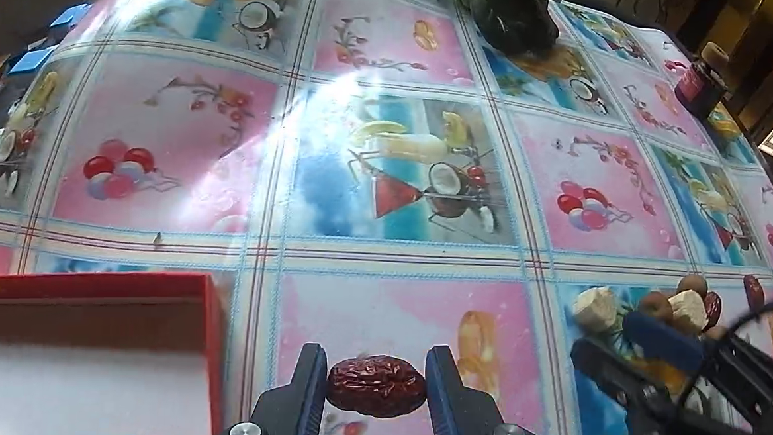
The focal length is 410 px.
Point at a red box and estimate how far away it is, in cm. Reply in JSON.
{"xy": [47, 286], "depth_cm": 15.1}
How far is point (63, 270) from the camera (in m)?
0.181
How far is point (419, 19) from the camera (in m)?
0.342
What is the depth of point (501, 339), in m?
0.197
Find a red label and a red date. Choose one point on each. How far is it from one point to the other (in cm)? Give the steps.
Red label: at (699, 81), depth ~ 33.5 cm
Red date: at (375, 386), depth ~ 11.5 cm
Difference in the image plane ~ 46.4 cm
Depth difference = 33.5 - 11.5 = 22.0 cm
Total distance = sqrt(difference in the image plane**2 + depth difference**2) = sqrt(46.4**2 + 22.0**2) = 51.4 cm
